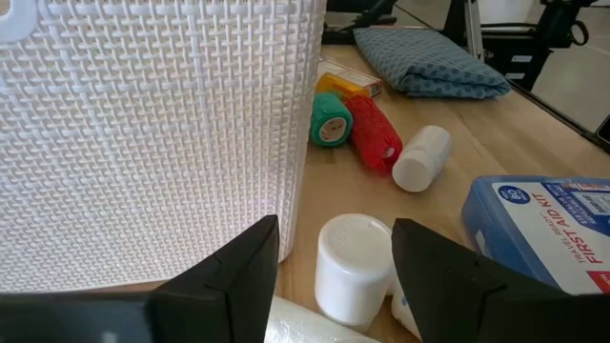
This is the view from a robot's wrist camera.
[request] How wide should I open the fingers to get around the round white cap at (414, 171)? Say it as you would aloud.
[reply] Four centimetres.
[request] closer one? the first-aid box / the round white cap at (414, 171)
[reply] The first-aid box.
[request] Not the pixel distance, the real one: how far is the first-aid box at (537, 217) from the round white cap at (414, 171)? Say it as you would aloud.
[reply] Ten centimetres.
